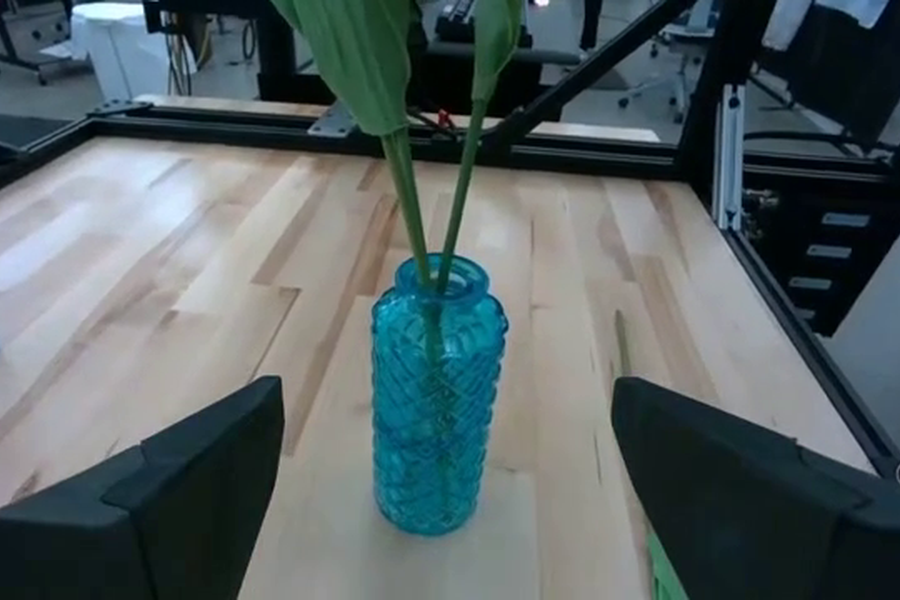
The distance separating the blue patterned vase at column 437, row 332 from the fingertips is nine centimetres.
